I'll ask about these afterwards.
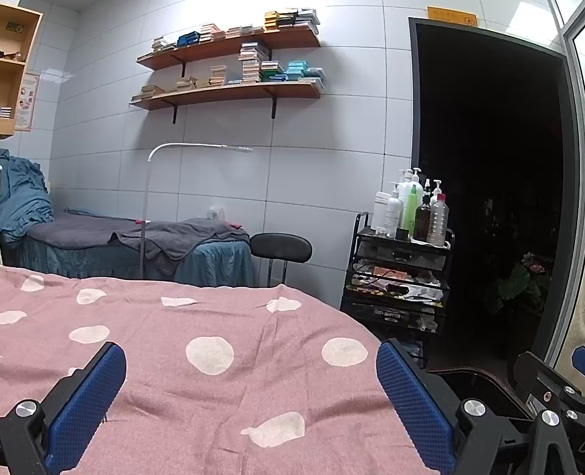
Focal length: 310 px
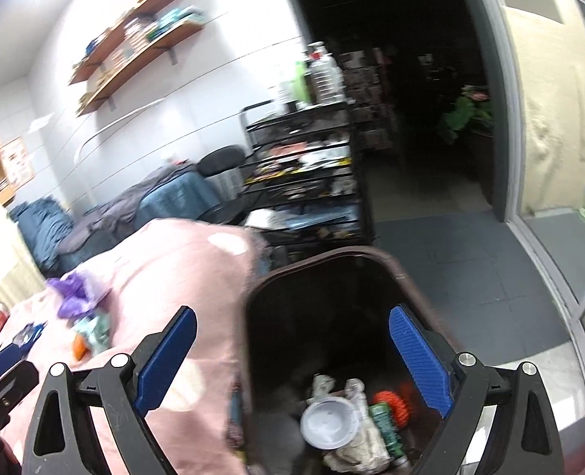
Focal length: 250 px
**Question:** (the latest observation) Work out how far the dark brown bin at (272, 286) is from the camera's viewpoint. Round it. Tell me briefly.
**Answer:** Maybe 0.4 m.

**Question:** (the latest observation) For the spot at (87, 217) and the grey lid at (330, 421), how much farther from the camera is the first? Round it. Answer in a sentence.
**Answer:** The spot at (87, 217) is 1.3 m farther back.

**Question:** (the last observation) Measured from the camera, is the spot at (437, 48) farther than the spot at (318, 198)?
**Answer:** yes

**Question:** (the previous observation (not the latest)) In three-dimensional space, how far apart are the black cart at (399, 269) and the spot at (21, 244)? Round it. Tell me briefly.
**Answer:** Around 2.0 m, point to point.

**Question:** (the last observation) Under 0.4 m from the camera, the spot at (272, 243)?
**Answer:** no

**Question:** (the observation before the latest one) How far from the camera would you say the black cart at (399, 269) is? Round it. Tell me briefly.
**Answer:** Estimated at 1.0 m.

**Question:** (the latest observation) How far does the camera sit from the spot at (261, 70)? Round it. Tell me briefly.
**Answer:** Maybe 1.1 m.

